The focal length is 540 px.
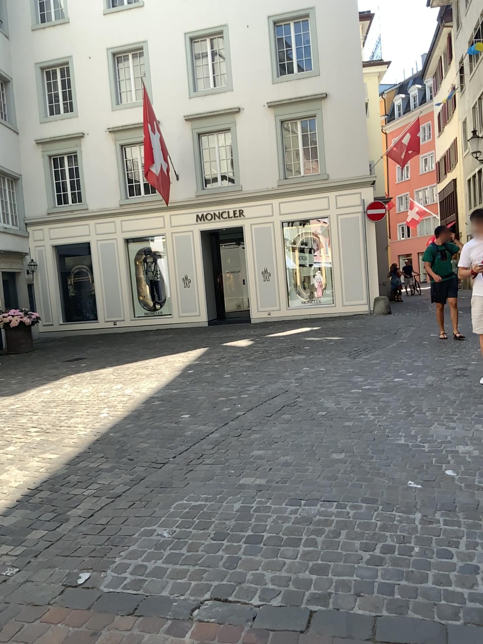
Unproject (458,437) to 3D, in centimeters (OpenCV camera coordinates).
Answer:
(156, 85, 389)

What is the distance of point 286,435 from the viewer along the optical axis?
4.43m

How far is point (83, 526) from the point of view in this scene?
10.1ft

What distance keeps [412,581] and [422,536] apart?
15.5 inches

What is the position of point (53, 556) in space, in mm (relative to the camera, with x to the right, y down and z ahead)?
(-981, 1220, 2781)

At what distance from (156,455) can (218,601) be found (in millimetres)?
2076

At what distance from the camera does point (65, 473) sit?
3.98 m

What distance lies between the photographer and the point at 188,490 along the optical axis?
3439 mm

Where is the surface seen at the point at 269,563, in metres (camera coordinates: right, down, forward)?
(0.12, 1.12, 2.47)

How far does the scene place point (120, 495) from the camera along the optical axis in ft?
11.4

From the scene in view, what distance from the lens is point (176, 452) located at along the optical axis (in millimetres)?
4258

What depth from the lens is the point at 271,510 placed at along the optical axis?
9.88 feet

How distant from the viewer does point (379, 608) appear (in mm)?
2090

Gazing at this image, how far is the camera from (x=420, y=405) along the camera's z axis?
15.8 feet

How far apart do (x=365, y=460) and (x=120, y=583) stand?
186 cm
